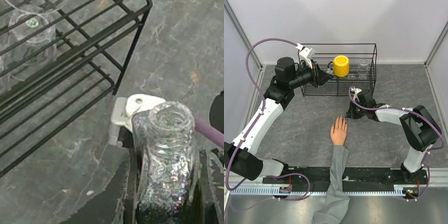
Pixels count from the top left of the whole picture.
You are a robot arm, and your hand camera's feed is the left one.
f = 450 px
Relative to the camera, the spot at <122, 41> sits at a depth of 62.3 cm.
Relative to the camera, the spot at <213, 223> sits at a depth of 10.1 cm.
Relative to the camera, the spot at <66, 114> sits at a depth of 54.2 cm.
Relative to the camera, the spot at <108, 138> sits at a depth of 54.2 cm.
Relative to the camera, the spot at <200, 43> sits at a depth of 65.5 cm.
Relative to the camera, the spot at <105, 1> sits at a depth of 65.2 cm.
